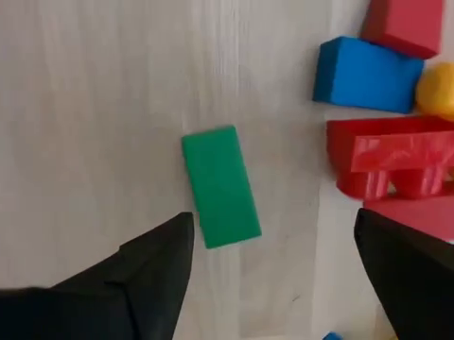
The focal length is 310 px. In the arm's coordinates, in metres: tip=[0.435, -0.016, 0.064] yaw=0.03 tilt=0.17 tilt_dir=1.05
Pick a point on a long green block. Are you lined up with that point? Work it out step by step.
Long green block: pixel (219, 185)
Where the gripper would land: (253, 179)
Gap right in the picture ≈ -0.019 m
Gap up in the picture ≈ 0.002 m
Picture right, in the arm's axes = (cos(yaw), sin(yaw)) = (cos(0.03), sin(0.03)) = (1.000, 0.030)
Picture up, in the arm's axes = (-sin(yaw), cos(yaw)) = (-0.030, 1.000)
Move = gap right × picture right + gap up × picture up = -0.019 × (1.000, 0.030) + 0.002 × (-0.030, 1.000) = (-0.019, 0.001) m
New position = tip + move = (0.435, -0.016) + (-0.019, 0.001) = (0.416, -0.015) m
Distance to move = √((-0.019)² + 0.001²) = 0.019 m
Lined up (within 0.02 m)? 0.019 < 0.02, so yes
